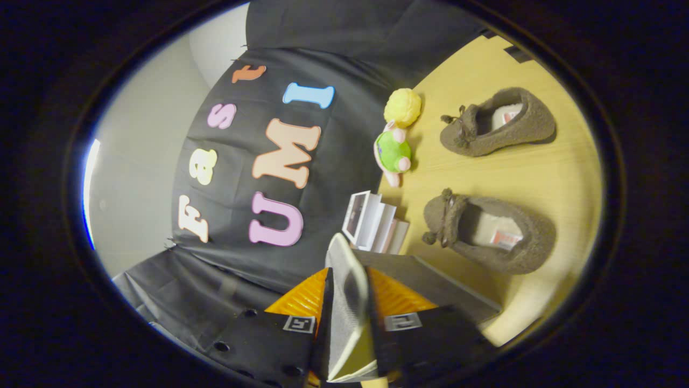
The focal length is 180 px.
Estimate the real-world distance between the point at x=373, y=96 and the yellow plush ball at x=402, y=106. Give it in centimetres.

about 50.1 cm

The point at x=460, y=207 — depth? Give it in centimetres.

about 17.5 cm

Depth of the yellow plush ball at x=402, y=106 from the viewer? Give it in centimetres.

about 48.8 cm

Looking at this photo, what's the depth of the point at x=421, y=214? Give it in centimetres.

about 40.2 cm

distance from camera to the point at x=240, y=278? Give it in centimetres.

about 89.8 cm

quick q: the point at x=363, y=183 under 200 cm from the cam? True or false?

true

